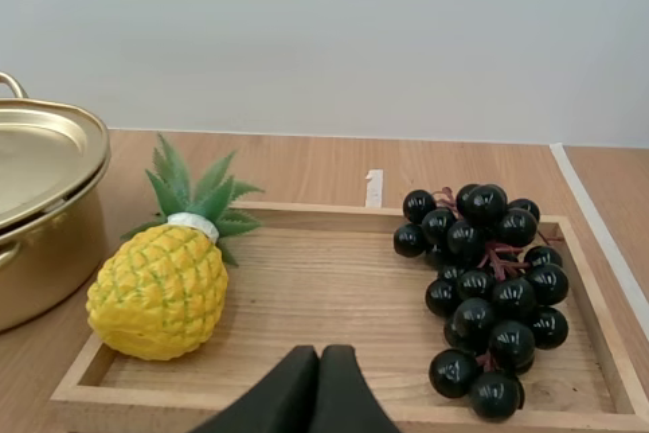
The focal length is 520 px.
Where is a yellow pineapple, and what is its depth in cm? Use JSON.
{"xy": [155, 305], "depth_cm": 22.5}
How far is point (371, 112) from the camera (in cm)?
47.0
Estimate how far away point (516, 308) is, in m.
0.243
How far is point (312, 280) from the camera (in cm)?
31.0
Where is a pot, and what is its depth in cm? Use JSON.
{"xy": [26, 160], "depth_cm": 29.0}
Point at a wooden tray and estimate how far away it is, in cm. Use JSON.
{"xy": [321, 281], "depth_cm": 31.1}
